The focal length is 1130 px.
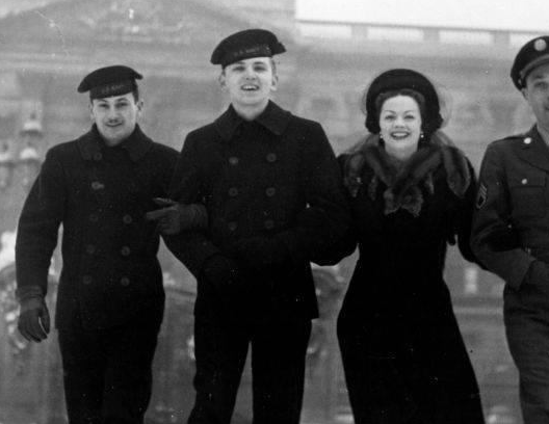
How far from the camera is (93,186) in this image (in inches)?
187

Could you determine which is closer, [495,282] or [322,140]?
[322,140]

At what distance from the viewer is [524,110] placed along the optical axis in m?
23.0

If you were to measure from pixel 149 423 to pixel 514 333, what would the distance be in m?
4.76

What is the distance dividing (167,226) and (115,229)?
35 centimetres

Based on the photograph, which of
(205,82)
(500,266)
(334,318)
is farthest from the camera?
(205,82)

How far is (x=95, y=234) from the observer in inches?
185

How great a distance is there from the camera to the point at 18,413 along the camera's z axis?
13205 millimetres

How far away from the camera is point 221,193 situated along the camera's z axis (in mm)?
4553

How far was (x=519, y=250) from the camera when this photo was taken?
4385 millimetres

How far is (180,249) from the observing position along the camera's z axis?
447 centimetres

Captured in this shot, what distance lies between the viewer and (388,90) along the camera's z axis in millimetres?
4584

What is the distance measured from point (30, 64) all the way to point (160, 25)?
5.05m

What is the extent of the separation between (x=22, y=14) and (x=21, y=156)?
6.98 meters

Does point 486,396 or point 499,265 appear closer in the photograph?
point 499,265

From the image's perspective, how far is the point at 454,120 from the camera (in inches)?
884

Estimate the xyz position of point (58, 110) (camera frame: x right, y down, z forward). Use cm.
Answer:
(-465, -218, 2484)

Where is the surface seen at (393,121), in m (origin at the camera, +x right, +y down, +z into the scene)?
(0.48, -0.36, 4.53)

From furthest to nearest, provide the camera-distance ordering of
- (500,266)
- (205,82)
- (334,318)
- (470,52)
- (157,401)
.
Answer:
(205,82) > (470,52) > (334,318) > (157,401) > (500,266)

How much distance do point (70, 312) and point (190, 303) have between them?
6165 millimetres

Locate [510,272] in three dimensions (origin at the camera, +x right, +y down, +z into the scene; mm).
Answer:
(911, 235, 4342)

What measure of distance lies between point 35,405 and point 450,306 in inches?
372

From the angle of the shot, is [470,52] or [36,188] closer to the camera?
[36,188]
